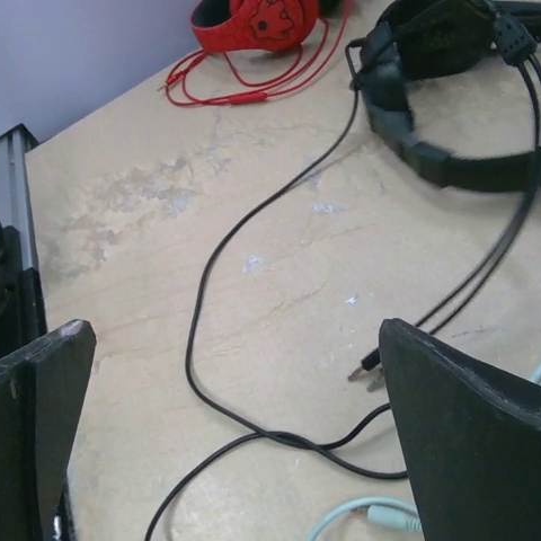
**Cropping away the half of the image with the black headset @ [428, 42], which half would be kept, right or left?**
left

**Is it wrong to say the red headset @ [236, 25] isn't to the left of the black headset @ [428, 42]?**
yes

